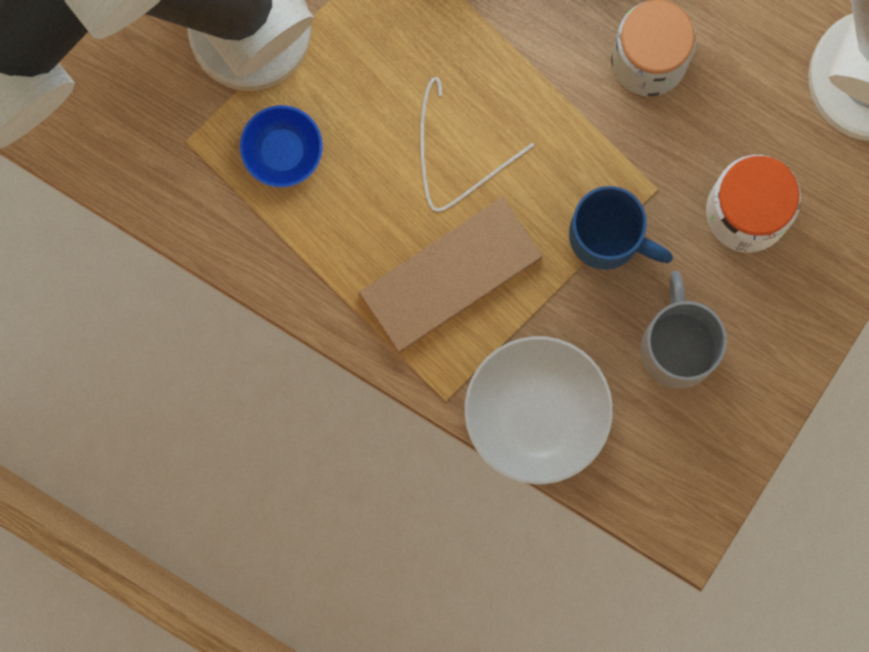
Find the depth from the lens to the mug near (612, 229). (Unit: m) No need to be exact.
Approximately 3.4 m.
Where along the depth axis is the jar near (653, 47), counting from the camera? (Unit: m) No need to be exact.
Approximately 3.3 m.
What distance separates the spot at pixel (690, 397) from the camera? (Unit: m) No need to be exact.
Approximately 3.4 m.
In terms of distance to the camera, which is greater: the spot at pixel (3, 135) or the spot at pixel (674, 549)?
The spot at pixel (674, 549).
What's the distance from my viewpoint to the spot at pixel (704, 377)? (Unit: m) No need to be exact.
Approximately 3.4 m.
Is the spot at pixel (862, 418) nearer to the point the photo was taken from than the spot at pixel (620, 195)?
No.
